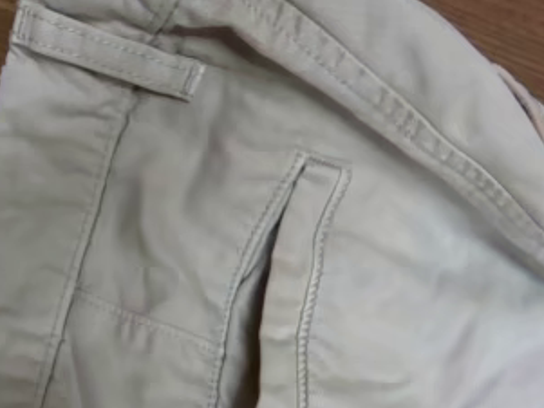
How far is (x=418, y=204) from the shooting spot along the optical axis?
0.646ft

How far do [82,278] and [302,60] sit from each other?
0.09 metres

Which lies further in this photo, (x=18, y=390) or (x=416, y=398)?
(x=416, y=398)

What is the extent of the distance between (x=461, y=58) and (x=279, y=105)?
0.05 m

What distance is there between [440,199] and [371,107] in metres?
0.05

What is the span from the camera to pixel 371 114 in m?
0.17

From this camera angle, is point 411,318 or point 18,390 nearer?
point 18,390

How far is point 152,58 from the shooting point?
165mm

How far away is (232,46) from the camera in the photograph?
16.9 cm

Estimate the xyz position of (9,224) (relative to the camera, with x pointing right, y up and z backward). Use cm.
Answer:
(-7.9, -0.6, -16.8)

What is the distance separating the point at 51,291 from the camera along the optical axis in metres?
0.17

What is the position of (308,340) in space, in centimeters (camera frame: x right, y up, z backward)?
(1.1, -4.2, -18.3)

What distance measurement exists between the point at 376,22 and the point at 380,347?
0.322ft

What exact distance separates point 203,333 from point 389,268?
6.4 centimetres

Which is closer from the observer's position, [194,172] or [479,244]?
[194,172]

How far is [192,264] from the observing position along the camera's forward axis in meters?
0.18

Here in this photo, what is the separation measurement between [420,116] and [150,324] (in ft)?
0.32

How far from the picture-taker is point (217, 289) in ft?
0.60

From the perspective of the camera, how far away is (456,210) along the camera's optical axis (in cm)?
19.8

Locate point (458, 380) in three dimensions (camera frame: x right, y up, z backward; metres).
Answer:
(0.061, -0.059, -0.202)

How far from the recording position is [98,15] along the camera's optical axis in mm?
156
